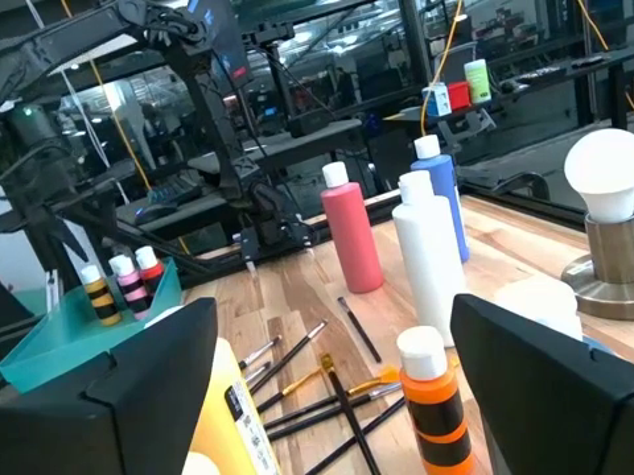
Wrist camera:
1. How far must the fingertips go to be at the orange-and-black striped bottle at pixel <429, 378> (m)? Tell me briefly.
Around 0.166 meters to the orange-and-black striped bottle at pixel <429, 378>.
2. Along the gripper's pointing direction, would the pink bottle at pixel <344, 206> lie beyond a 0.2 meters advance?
yes
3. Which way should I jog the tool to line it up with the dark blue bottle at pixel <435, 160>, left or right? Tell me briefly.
Right, that's it.
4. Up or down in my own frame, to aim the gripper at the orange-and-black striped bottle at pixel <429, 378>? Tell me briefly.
Move down.
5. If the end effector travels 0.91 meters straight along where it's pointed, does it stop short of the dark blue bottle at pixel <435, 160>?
no
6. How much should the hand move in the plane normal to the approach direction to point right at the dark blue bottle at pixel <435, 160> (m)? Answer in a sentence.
It's 0.147 meters to the right and 0.037 meters down in the gripper's frame.
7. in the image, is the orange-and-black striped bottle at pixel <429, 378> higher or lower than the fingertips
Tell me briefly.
The orange-and-black striped bottle at pixel <429, 378> is lower in the image.
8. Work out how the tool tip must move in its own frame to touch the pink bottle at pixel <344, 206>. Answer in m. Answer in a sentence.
Move the gripper 0.038 meters to the right, 0.089 meters down and 0.400 meters forward.
